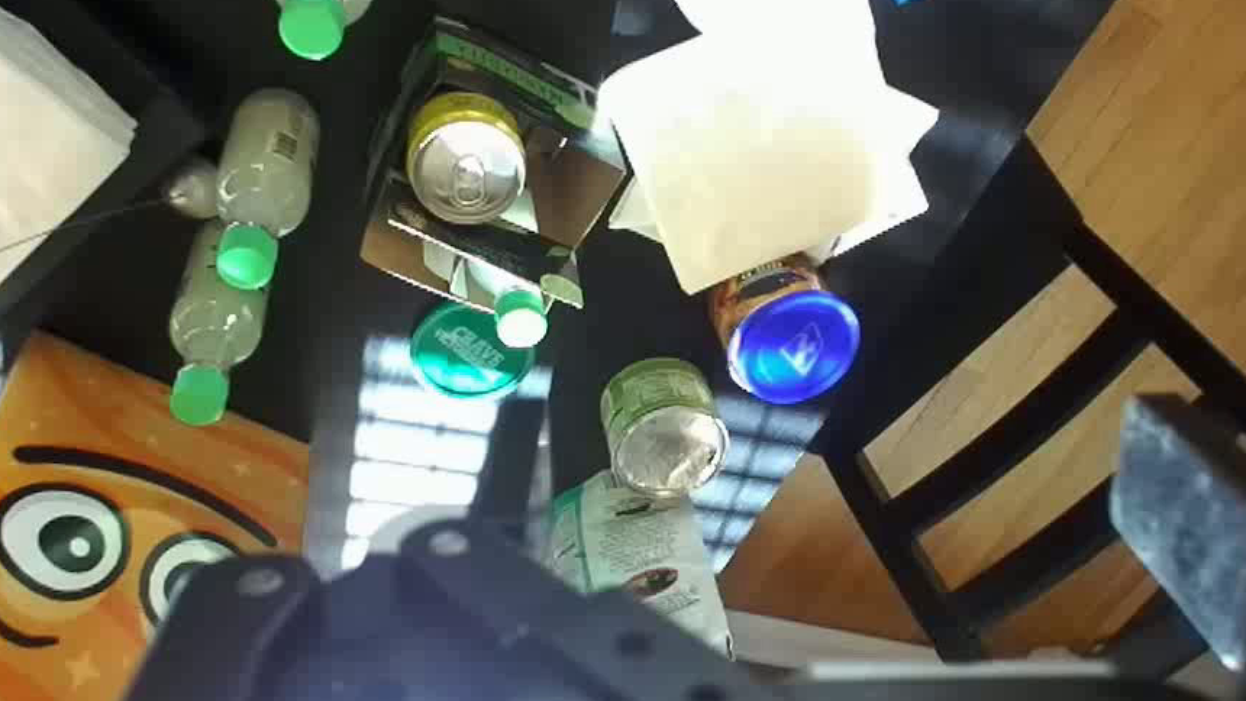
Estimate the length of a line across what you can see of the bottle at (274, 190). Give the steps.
True span ≈ 4.8 cm
Opposite edges: (217, 182), (308, 195)
Apparent span = √((308 − 217)² + (195 − 182)²) = 92 px
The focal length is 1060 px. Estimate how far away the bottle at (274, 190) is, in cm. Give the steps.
Depth = focal length × true span ÷ apparent span = 1060 × 4.8 ÷ 92 = 55.3 cm
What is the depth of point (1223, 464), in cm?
13.4
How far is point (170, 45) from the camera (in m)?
0.599
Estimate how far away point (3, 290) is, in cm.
59.6
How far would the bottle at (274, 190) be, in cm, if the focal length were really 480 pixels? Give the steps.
Depth = focal length × true span ÷ apparent span = 480 × 4.8 ÷ 92 = 25.0 cm
